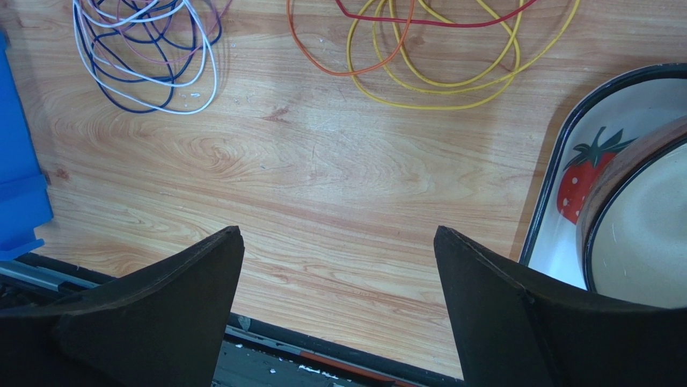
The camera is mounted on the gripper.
Which way must the camera pan, right or left, for the blue bin @ (x=24, y=205) to arrive at the middle of the frame?
left

With x increasing rightward, is the step dx from the blue bin @ (x=24, y=205) to the image centre positive?
yes

If you kept only the pixel columns with index below width / 2, would the part of the strawberry-print tray @ (x=637, y=101) still be visible?
no

